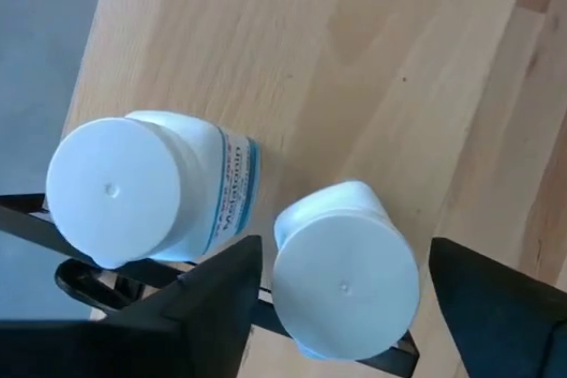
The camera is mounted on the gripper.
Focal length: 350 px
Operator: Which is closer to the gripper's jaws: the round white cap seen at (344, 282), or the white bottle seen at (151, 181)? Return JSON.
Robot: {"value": "round white cap"}
